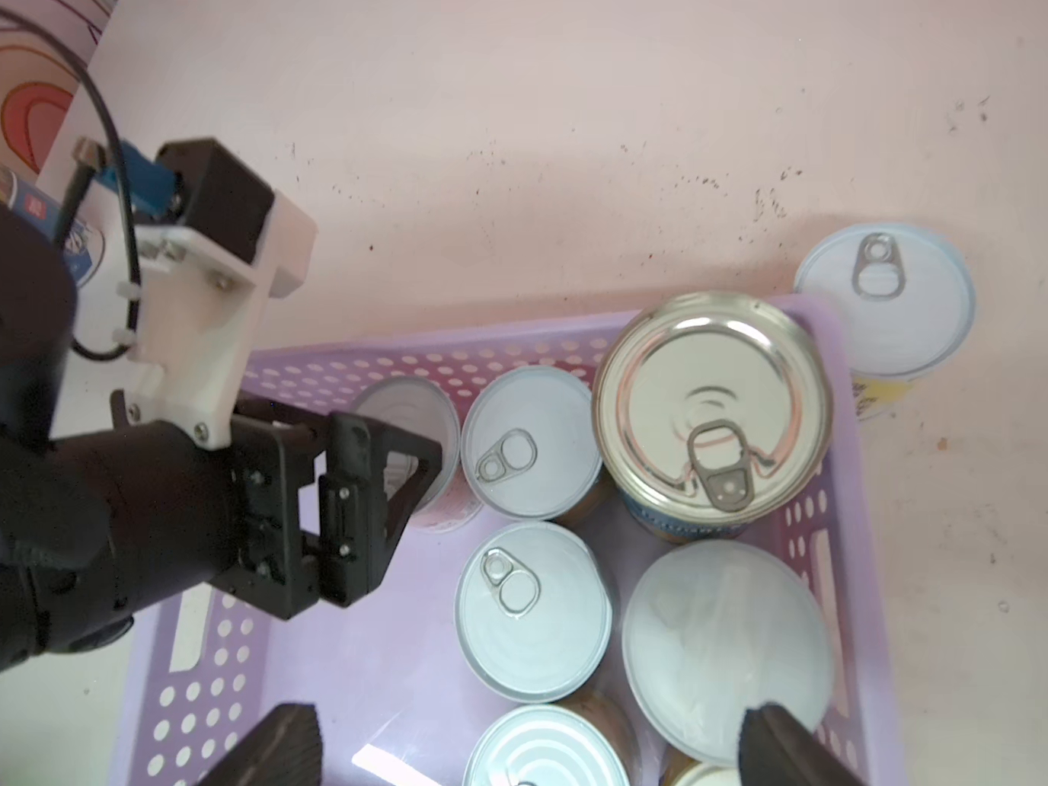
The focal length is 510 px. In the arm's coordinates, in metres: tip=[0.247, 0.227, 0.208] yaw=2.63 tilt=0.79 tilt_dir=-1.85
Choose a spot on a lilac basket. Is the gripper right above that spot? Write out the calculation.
Lilac basket: pixel (372, 662)
Going straight down, the gripper lands at: (622, 654)
Offset right in the picture ≈ -0.152 m
Offset up in the picture ≈ -0.007 m
Picture right, in the arm's axes = (cos(yaw), sin(yaw)) = (cos(2.63), sin(2.63)) = (-0.872, 0.490)
Picture up, in the arm's axes = (-sin(yaw), cos(yaw)) = (-0.490, -0.872)
Move = offset right * picture right + offset up * picture up = -0.152 * (-0.872, 0.490) + (-0.007) * (-0.490, -0.872) = (0.136, -0.068) m
Goal = tip + move = (0.247, 0.227) + (0.136, -0.068) = (0.383, 0.159) m
Length of the move = sqrt(0.136^2 + (-0.068)^2) = 0.152 m
Lined up (within 0.02 m)? 0.152 >= 0.02, so no
